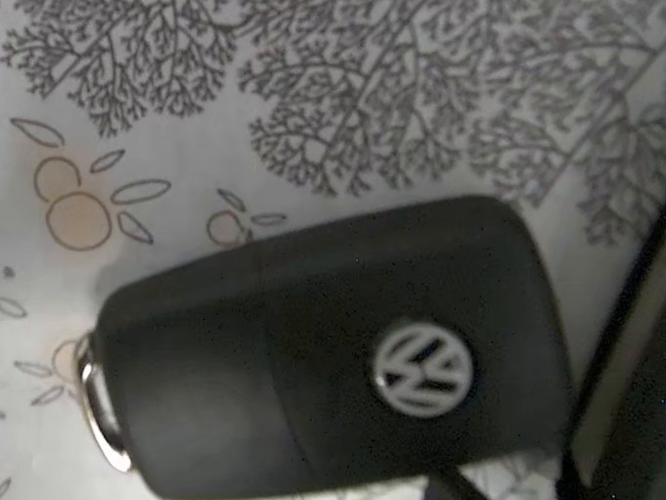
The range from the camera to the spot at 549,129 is 0.10 metres.
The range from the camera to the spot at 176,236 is 0.11 metres.
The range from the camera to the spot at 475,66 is 0.10 metres.
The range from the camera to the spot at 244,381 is 0.10 metres.
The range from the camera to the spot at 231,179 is 0.10 metres.
